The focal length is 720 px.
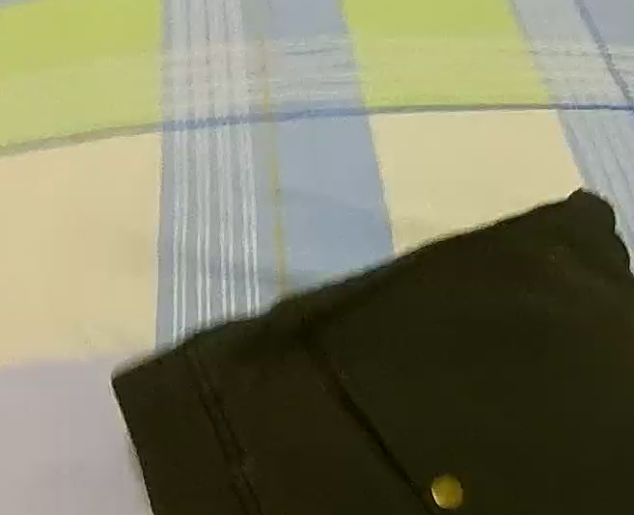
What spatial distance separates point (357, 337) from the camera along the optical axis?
374 millimetres

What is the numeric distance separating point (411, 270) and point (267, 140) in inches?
6.17

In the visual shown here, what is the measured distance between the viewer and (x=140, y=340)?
0.409 m

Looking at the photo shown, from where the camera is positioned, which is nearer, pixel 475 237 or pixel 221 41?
pixel 475 237

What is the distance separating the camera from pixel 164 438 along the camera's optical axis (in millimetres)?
353

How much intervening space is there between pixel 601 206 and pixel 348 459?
22.6 centimetres

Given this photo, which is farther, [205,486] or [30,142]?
[30,142]

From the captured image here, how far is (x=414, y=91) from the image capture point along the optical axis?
0.523 m

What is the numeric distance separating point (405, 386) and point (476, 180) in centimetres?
18.0

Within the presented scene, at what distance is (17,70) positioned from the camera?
0.518 meters

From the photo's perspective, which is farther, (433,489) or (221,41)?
(221,41)

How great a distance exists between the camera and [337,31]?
0.548 metres

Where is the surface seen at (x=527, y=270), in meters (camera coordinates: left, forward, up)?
(-0.118, 0.396, -0.005)

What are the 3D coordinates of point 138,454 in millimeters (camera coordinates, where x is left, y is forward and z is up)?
(92, 351, -98)

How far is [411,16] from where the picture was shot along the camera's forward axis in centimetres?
56.3

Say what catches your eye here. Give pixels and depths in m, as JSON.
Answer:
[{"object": "checked bedspread", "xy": [13, 184], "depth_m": 0.465}, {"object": "folded black garment", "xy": [427, 443], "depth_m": 0.353}]

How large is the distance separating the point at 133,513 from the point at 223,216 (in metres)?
0.192

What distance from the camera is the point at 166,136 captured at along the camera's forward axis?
0.489 metres
